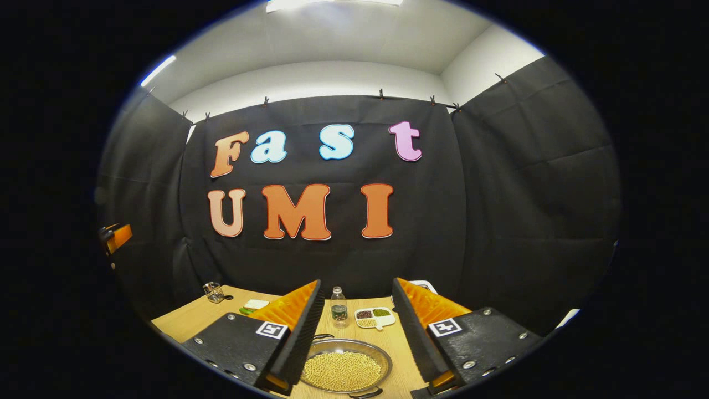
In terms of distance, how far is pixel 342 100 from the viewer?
91.9 centimetres

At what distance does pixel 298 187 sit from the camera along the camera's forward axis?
2.799 feet

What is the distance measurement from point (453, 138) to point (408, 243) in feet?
2.581

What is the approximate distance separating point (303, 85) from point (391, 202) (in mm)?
1566

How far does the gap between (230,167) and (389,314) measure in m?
1.200

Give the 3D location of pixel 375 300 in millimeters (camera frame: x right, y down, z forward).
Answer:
(100, 530, 740)

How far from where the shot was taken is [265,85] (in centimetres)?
128.4

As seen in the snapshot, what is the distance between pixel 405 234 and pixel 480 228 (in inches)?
16.88

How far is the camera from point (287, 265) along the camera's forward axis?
2.730 ft

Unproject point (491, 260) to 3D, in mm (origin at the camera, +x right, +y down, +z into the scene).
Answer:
(697, 329, 658)

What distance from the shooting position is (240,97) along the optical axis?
1249mm

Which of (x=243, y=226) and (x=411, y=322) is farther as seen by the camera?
(x=243, y=226)

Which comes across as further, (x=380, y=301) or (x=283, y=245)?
(x=283, y=245)

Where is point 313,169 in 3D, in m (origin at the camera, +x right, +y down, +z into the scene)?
(-0.210, -0.196, 0.867)

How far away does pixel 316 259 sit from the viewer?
84.8 centimetres

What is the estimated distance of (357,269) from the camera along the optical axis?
2.819 ft

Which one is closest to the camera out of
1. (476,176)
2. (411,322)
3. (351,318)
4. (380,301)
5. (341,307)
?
(411,322)

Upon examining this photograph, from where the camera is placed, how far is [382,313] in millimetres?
598

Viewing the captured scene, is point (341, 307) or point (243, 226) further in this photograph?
point (243, 226)

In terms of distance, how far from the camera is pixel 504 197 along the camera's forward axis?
24.83 inches

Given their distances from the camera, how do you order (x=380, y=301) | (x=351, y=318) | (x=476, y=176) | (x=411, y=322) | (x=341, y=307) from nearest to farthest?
(x=411, y=322)
(x=341, y=307)
(x=351, y=318)
(x=380, y=301)
(x=476, y=176)

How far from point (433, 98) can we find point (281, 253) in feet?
4.969

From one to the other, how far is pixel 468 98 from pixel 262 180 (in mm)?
1927
